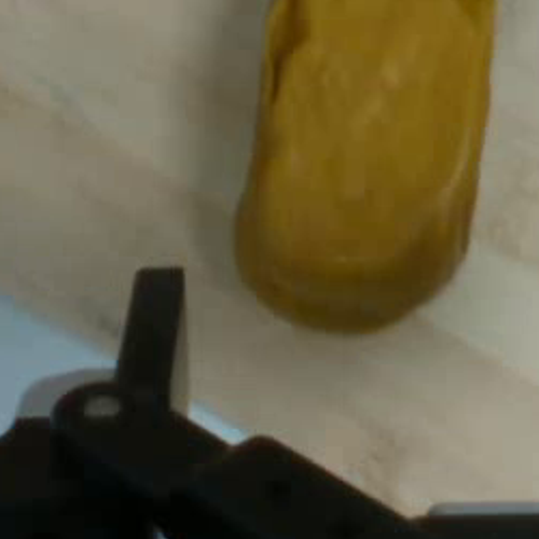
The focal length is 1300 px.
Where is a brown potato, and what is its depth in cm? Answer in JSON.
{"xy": [367, 126], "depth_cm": 27.7}
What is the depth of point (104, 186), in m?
0.32
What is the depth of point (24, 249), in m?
0.32
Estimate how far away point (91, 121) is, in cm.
32.2
